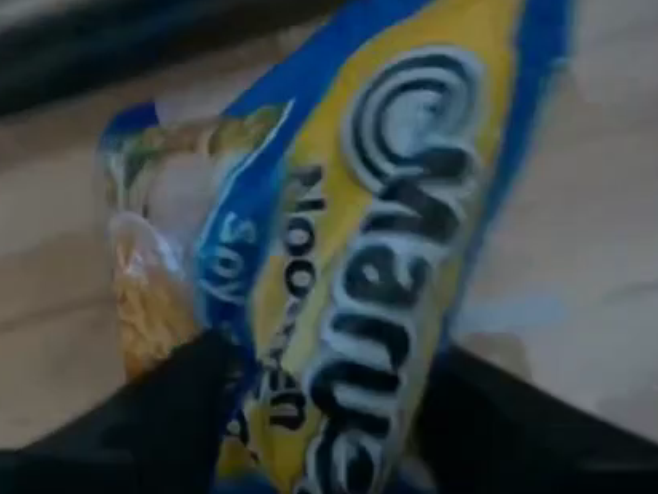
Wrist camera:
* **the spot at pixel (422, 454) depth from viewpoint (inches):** 3.7
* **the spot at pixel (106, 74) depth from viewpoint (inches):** 6.0
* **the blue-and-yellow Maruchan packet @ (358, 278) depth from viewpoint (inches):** 3.1
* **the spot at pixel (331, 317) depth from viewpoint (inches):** 3.2
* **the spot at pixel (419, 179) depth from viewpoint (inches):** 3.2
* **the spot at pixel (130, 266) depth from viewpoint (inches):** 4.2
